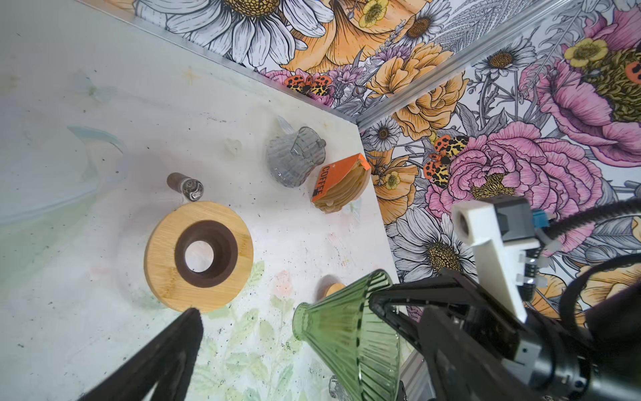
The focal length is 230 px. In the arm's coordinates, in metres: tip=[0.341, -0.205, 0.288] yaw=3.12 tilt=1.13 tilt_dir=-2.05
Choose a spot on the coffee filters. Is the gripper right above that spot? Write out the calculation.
Coffee filters: at (341, 184)
Where the gripper would land: (151, 322)
Gap right in the image: about 0.283 m
Gap up in the image: about 0.256 m
Image right, in the arm's axes = (cos(yaw), sin(yaw)) = (cos(3.12), sin(3.12)) = (-1.000, 0.022)
Image up, in the arm's axes = (-sin(yaw), cos(yaw)) = (-0.022, -1.000)
Move = gap right * image right + gap up * image up = 0.283 * (-1.000, 0.022) + 0.256 * (-0.022, -1.000) = (-0.289, -0.250) m
New position = tip + move = (0.341, -0.205) + (-0.289, -0.250) = (0.052, -0.455) m
Length of the move = sqrt((-0.289)^2 + (-0.250)^2) = 0.382 m
Lined up (within 0.02 m)? 0.382 >= 0.02, so no
